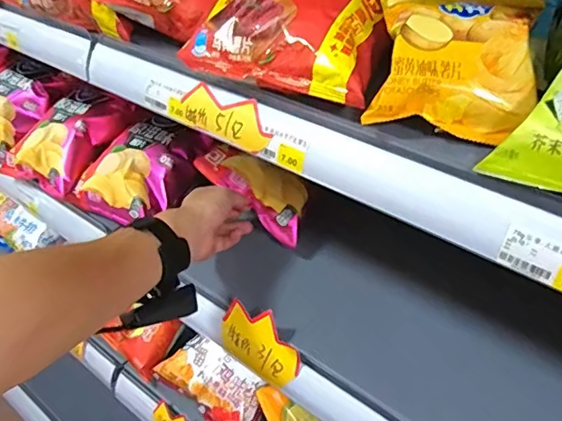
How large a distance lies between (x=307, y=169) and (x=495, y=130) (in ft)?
0.468

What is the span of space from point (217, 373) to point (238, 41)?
1.499ft

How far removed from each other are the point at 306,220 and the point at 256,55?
0.255 m

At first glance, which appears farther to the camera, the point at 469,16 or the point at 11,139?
the point at 11,139

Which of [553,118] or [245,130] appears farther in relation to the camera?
[245,130]

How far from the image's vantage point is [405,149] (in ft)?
1.183

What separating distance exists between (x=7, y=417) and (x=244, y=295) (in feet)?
2.251

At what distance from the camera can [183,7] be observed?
46.1 centimetres

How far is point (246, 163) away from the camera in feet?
1.987

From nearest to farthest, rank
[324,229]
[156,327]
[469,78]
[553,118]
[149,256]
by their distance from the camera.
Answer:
1. [553,118]
2. [469,78]
3. [149,256]
4. [324,229]
5. [156,327]

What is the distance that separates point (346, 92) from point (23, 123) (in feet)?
1.959

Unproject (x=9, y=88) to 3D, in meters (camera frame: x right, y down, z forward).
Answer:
(-0.413, -0.187, 0.761)

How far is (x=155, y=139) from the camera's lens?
0.660 metres

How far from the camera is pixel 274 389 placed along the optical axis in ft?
2.181

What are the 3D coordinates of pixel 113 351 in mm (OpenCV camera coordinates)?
(-254, 214, 779)

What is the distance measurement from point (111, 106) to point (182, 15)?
0.284 metres

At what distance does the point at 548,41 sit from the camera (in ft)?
1.326

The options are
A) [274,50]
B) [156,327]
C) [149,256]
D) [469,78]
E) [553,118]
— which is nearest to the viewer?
[553,118]

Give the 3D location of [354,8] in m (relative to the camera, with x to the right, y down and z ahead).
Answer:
(0.059, -0.161, 0.396)

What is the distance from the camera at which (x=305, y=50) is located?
1.234 feet

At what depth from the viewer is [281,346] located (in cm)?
51.5

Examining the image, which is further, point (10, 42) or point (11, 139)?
point (11, 139)

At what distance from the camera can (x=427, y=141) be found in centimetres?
36.1
